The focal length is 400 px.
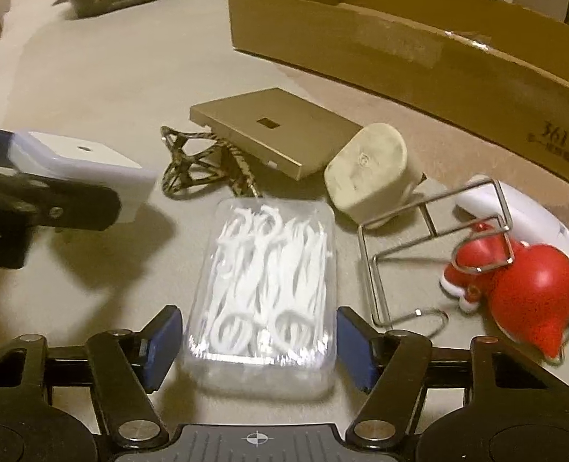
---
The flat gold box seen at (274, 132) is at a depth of 9 inches.
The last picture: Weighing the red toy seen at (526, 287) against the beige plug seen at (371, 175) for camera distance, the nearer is the red toy.
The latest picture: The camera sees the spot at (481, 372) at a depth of 3 inches.
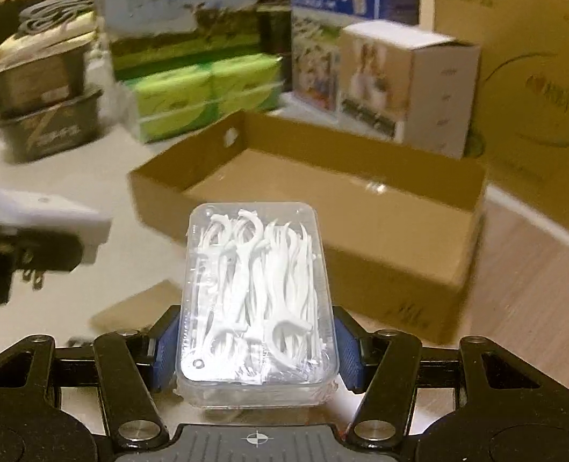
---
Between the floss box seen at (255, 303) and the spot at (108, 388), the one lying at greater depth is the floss box seen at (255, 303).
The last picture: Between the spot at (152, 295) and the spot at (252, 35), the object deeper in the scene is the spot at (252, 35).
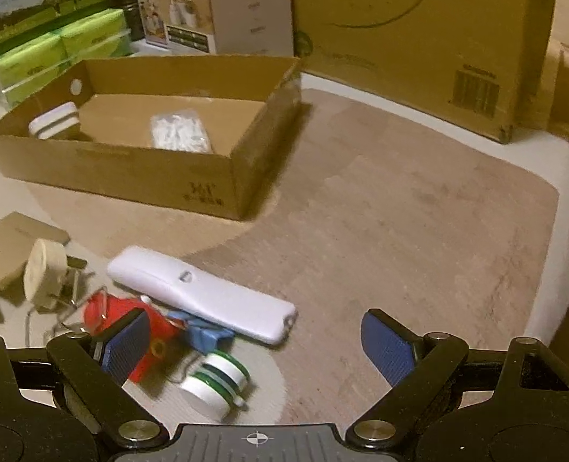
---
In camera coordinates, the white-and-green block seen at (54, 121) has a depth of 15 inches.
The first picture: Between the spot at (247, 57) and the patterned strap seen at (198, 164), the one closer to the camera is the patterned strap seen at (198, 164).
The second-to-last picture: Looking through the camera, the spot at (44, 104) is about 21 inches away.
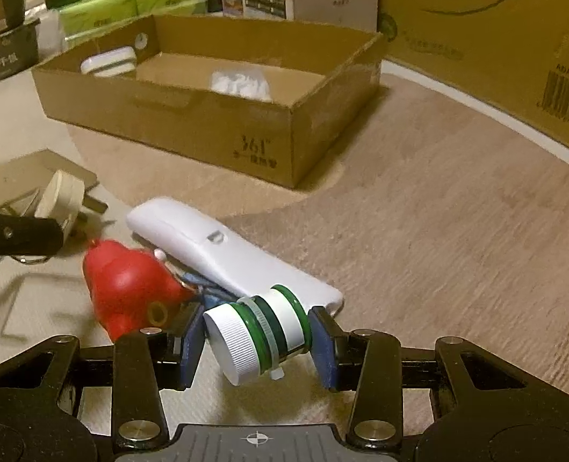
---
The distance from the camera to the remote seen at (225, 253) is 9 inches.
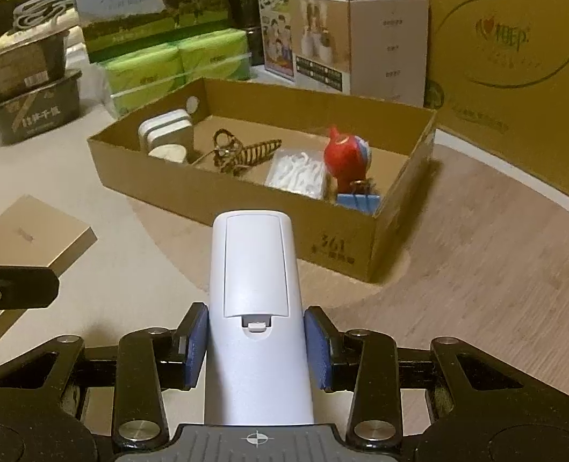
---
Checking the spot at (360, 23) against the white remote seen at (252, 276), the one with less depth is the white remote seen at (252, 276).
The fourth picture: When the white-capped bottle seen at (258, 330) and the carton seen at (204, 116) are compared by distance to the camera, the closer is the white-capped bottle.
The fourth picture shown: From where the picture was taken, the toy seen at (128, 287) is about 7 inches away.
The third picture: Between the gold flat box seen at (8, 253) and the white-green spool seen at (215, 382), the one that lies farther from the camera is the gold flat box.
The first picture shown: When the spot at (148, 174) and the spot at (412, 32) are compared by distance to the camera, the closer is the spot at (148, 174).
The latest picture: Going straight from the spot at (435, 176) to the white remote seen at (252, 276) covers 13 inches.
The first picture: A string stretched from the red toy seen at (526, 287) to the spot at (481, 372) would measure 4 inches.
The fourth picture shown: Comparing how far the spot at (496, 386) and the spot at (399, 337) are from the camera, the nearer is the spot at (496, 386).
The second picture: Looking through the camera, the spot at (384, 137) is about 18 inches away.
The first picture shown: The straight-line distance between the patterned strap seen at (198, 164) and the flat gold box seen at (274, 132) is 2 inches.
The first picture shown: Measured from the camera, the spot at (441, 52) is 10 inches away.
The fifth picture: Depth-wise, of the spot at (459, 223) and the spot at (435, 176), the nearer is the spot at (459, 223).
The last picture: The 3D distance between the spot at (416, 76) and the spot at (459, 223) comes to 9 inches.
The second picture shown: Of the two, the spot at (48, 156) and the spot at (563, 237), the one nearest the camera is the spot at (563, 237).
